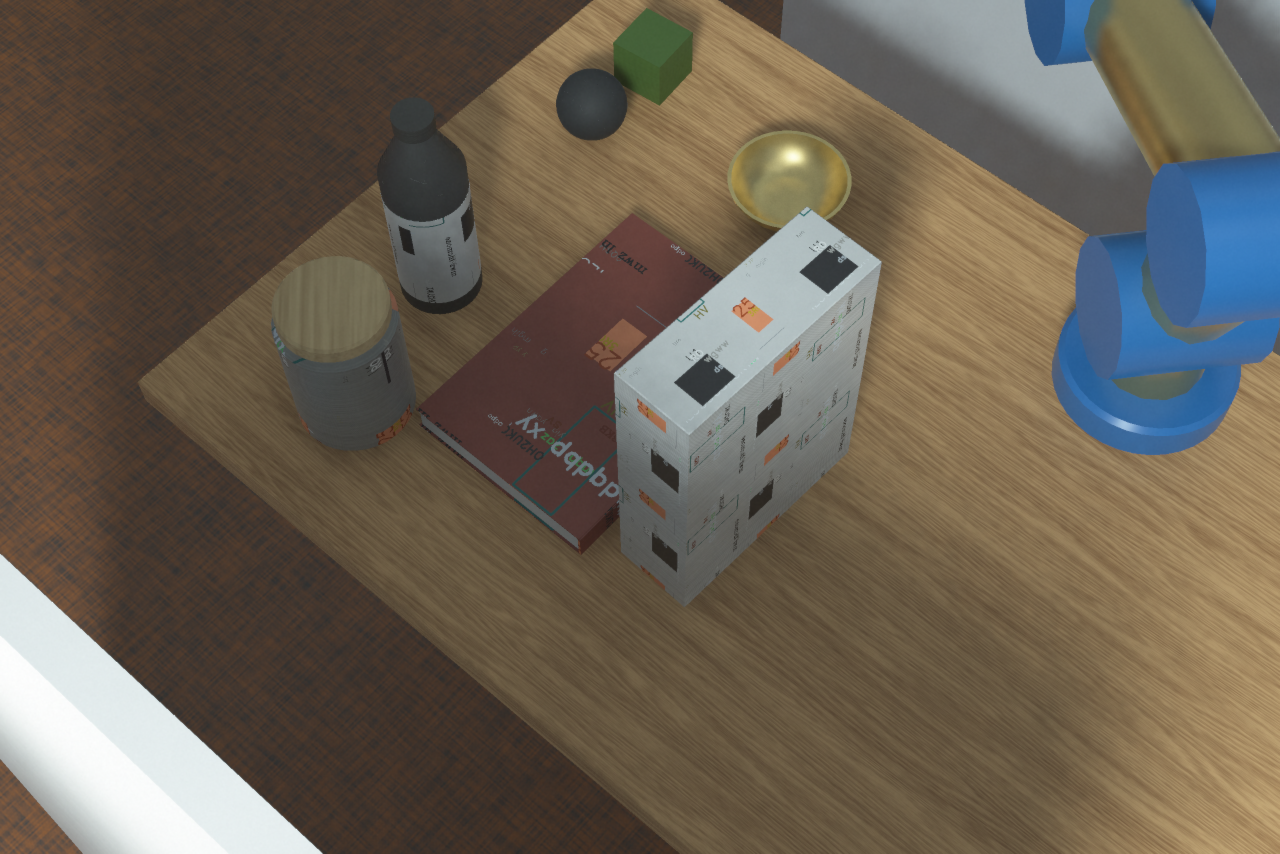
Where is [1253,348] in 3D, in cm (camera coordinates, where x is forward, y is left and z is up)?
(123.8, -41.4, 5.3)

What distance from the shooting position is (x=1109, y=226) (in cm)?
176.1

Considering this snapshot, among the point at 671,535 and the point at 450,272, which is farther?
the point at 450,272

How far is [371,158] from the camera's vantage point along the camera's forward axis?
2309 millimetres

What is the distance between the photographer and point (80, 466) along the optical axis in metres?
2.086

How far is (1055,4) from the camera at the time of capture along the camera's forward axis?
1.296 m

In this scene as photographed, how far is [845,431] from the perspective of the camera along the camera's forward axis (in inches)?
50.78

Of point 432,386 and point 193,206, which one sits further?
point 193,206

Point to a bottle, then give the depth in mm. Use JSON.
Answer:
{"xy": [429, 212], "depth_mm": 1284}

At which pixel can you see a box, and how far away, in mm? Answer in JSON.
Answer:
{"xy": [742, 403], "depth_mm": 1097}

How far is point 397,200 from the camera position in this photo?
1278 millimetres

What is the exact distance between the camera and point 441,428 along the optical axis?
1.314m

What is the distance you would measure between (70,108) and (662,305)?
127.9cm

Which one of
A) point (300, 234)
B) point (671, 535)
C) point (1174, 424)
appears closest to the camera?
point (671, 535)

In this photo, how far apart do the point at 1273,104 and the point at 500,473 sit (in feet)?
2.365

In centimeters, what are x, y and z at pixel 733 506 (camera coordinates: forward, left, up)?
(120.7, -6.1, -5.2)

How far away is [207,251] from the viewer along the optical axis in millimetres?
2238

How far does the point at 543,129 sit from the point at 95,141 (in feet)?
3.444

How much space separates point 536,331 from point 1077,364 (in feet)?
1.291
